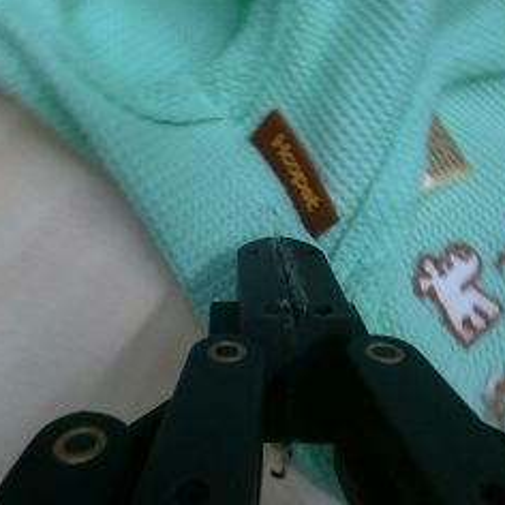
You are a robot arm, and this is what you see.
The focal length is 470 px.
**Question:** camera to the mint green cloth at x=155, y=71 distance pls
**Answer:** 0.107 meters

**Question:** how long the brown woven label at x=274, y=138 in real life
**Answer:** 0.027 meters

